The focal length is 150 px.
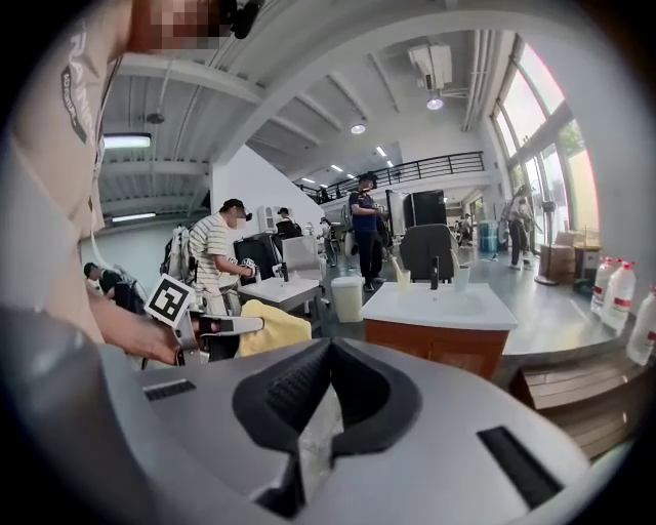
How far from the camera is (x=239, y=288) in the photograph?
1290mm

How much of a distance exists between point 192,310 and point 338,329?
1.29 m

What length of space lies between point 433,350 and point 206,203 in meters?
5.36

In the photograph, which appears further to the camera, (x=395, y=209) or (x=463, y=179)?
(x=463, y=179)

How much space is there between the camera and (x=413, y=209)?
1.58 m

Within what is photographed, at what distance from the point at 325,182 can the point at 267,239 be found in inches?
221.06

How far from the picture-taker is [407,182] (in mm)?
5177

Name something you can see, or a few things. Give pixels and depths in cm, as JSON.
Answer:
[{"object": "sink cabinet", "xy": [437, 349], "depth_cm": 49.7}]

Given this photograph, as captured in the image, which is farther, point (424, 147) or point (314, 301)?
point (424, 147)

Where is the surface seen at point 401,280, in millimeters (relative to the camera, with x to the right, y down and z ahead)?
(397, 101, 835)

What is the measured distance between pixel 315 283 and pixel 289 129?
20.758 feet

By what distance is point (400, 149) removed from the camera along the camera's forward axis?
4.91 meters

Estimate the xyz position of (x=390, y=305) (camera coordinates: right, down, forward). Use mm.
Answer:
(268, 195, 673)

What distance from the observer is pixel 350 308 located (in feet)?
4.59

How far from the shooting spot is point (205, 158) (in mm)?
2041

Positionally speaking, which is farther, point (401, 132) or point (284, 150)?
point (284, 150)

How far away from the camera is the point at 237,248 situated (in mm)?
2274

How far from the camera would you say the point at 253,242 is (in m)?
2.25
